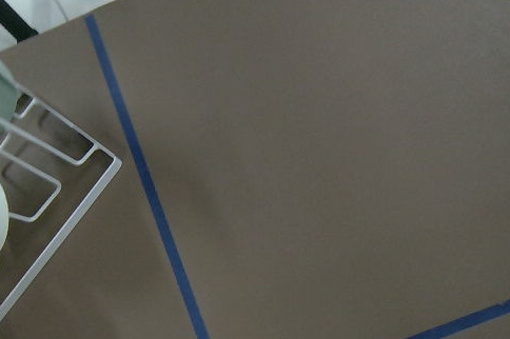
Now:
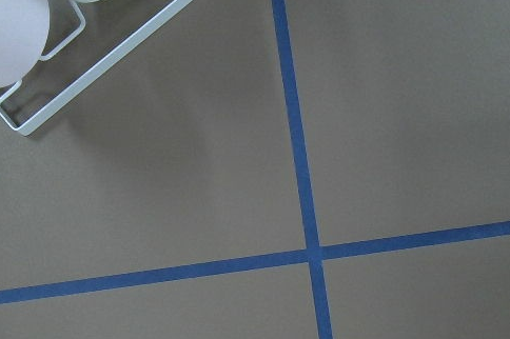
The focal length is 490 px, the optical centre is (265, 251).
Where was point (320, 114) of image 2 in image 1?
[209, 284]
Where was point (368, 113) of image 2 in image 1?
[249, 274]
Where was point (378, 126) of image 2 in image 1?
[260, 283]
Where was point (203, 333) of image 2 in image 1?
out of view
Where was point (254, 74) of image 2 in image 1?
[147, 263]
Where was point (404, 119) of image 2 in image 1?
[280, 272]
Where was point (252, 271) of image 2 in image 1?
out of view
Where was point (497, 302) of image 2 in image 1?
out of view
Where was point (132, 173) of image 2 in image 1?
out of view
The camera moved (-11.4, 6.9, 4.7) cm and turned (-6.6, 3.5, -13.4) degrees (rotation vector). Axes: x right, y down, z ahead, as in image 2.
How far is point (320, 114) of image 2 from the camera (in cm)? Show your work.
Match in image 1: (209, 284)
Lens distortion: small
Without the rotation = (209, 284) rotated by (6.6, -3.5, 13.4) degrees = (179, 210)
Shift in x = 179 - 320 = -141 px
Pixels from centre = 179 - 265 = -86 px
Depth = (focal length * move right - pixels from centre * move ahead) / shift = (490 * (-11.4) - (-86) * 4.7) / (-141) = (-5586 - (-404.2)) / (-141) = -5181.8 / (-141) = 36.8 cm
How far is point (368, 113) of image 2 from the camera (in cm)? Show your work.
Match in image 1: (249, 274)
Lens distortion: small
Without the rotation = (249, 274) rotated by (6.6, -3.5, 13.4) degrees = (221, 210)
Shift in x = 221 - 368 = -147 px
Pixels from centre = 221 - 265 = -44 px
Depth = (focal length * move right - pixels from centre * move ahead) / shift = (490 * (-11.4) - (-44) * 4.7) / (-147) = (-5586 - (-206.8)) / (-147) = -5379.2 / (-147) = 36.6 cm
